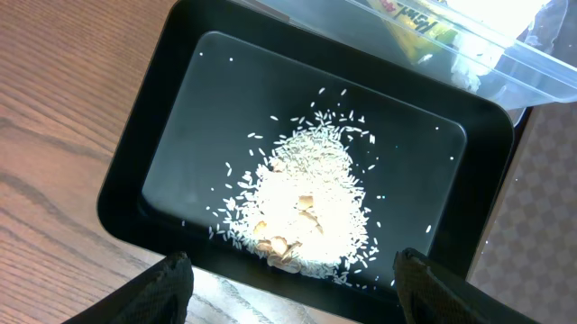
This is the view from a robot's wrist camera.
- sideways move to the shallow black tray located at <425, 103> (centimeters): 11 right
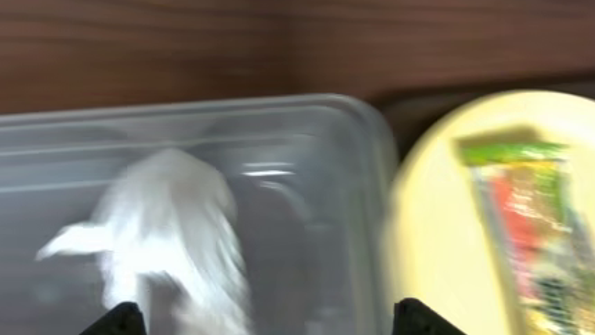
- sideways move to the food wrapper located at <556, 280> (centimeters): 17 right
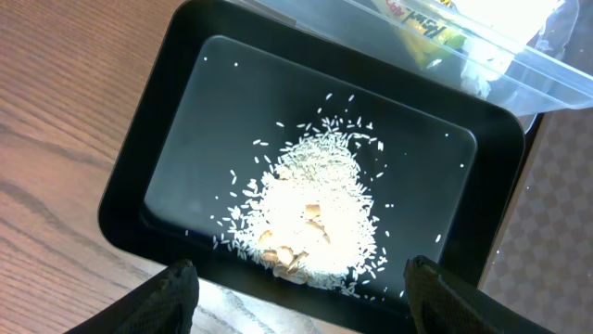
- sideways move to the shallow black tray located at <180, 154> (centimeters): 10 left
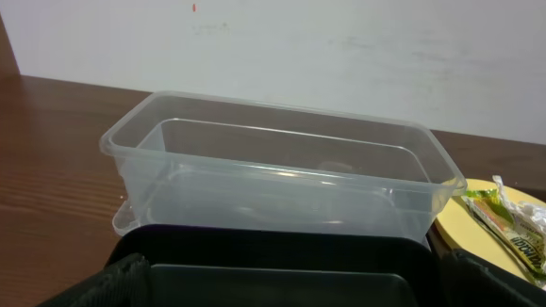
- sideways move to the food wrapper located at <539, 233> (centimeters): 26 right
